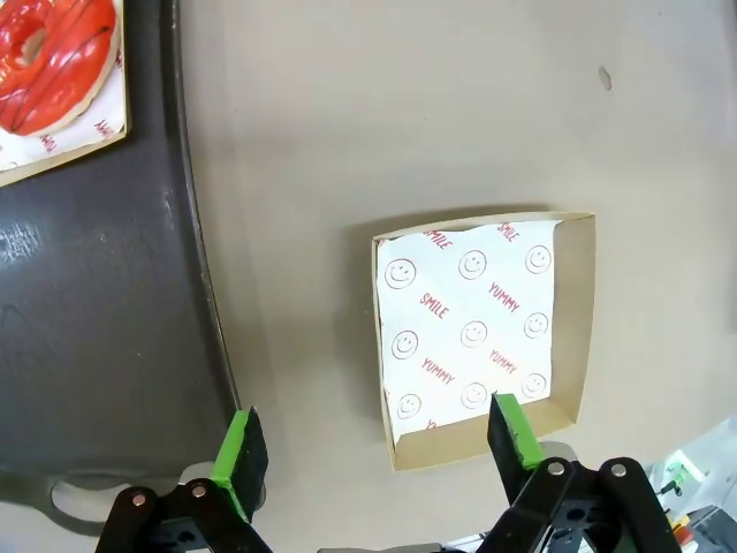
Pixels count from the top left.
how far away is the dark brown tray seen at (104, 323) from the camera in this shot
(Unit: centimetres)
20.9 cm
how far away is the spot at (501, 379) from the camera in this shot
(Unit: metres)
0.265 m
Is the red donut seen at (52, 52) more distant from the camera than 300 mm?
No
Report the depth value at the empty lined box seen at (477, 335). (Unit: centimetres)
25.3 cm
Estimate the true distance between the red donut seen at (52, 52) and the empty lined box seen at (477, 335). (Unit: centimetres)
28.8 cm
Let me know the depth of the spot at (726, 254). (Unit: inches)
11.0 in
